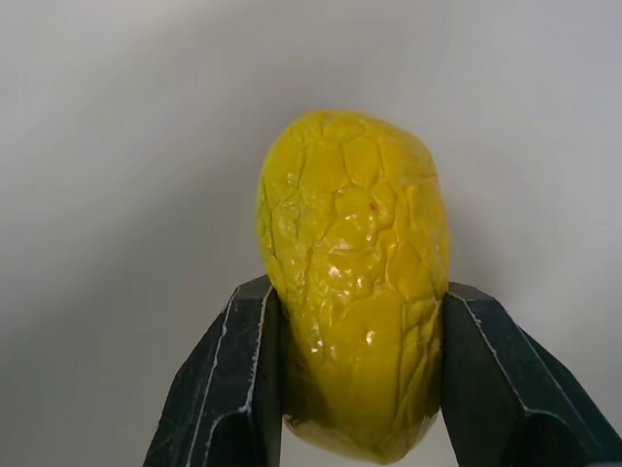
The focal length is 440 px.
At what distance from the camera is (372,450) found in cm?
7.3

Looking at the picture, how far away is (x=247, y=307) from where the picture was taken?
0.07m

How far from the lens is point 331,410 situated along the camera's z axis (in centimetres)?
7.2

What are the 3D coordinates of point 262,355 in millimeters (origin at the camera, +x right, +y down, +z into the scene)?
(-7, 18, 65)

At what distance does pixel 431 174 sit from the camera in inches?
3.24

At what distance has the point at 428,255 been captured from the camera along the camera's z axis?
7.5 centimetres

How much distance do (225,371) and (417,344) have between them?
3.2cm

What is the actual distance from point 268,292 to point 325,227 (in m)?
0.02

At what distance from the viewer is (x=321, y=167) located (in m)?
0.08

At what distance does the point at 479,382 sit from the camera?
0.07 meters

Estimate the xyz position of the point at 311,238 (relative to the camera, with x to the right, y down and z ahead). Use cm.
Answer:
(0.0, 0.1, 7.5)

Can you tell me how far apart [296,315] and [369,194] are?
24 millimetres

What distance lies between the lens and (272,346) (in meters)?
0.07

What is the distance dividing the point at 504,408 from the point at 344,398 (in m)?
0.02

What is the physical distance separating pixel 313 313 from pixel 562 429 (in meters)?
0.04

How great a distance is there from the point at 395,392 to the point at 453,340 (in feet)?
0.05

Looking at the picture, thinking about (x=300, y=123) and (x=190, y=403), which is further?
(x=300, y=123)

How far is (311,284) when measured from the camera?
0.241 ft

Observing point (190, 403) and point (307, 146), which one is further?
point (307, 146)

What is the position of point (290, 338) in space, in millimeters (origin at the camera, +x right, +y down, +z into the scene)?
(-4, 18, 75)
